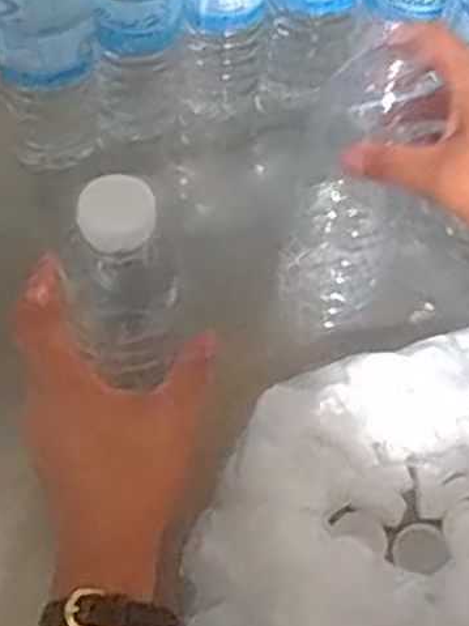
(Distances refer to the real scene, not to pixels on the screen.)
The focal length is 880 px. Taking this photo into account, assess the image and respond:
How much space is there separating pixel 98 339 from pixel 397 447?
0.606ft

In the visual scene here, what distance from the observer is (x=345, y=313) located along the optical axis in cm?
55.6

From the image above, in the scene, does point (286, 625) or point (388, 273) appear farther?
point (388, 273)

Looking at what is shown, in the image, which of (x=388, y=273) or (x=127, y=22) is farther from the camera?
(x=388, y=273)

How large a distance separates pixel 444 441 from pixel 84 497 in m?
0.202

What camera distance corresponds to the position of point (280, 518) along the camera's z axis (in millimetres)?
463

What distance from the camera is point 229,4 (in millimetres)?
527

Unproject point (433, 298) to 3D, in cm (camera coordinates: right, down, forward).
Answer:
(12.9, -1.1, 57.7)

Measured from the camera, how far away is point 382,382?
51.2 centimetres

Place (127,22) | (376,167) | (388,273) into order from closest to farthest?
(376,167) → (127,22) → (388,273)

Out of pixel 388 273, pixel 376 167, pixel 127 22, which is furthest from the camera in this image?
pixel 388 273

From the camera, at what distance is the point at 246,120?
0.652m

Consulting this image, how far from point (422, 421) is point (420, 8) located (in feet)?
0.836

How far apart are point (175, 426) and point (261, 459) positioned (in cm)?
7.0

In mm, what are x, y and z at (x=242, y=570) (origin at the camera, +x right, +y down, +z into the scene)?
(4, 121, 450)

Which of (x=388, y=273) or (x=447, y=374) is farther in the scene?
(x=388, y=273)

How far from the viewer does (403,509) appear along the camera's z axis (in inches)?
19.53

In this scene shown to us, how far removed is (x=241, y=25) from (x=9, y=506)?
31.9cm

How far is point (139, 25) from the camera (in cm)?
50.9

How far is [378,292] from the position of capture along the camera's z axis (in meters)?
0.574

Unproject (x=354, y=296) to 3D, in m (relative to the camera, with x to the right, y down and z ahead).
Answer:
(0.076, -0.012, 0.560)

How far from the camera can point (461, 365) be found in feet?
1.723

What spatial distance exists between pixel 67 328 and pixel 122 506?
8.5 centimetres
